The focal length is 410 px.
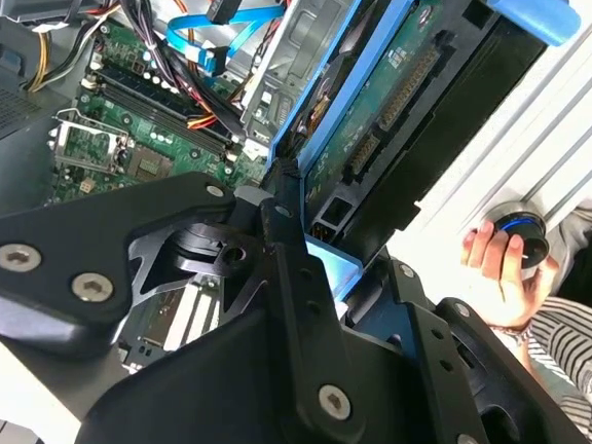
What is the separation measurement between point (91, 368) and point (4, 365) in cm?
1.3

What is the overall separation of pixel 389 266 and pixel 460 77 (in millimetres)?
56

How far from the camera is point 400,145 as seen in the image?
108mm

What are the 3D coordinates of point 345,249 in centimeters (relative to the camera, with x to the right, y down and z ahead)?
(1.5, 0.8, 12.7)

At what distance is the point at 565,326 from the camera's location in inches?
28.62

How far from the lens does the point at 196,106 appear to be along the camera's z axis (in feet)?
1.221

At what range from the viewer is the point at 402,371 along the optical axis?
0.086m

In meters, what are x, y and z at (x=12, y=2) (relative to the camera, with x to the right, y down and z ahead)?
(-0.171, -0.132, 0.243)

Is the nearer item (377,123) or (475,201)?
(377,123)

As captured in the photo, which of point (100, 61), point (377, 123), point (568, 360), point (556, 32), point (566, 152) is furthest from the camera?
point (568, 360)

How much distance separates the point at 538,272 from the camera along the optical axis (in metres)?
0.466

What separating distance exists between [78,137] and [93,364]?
0.423 meters

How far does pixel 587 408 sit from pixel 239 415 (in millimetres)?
792

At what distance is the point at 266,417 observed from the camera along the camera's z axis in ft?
0.207

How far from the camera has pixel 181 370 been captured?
0.063m

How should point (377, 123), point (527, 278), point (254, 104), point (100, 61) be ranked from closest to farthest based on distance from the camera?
1. point (377, 123)
2. point (254, 104)
3. point (100, 61)
4. point (527, 278)

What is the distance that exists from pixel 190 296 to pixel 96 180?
0.177 m

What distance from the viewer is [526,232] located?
44.3cm

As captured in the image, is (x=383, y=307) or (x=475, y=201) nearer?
(x=383, y=307)

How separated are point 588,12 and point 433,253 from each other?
0.285 m

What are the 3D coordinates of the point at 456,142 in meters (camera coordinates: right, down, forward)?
(0.040, -0.020, 0.103)

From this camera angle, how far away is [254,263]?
107 millimetres

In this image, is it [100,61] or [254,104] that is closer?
[254,104]
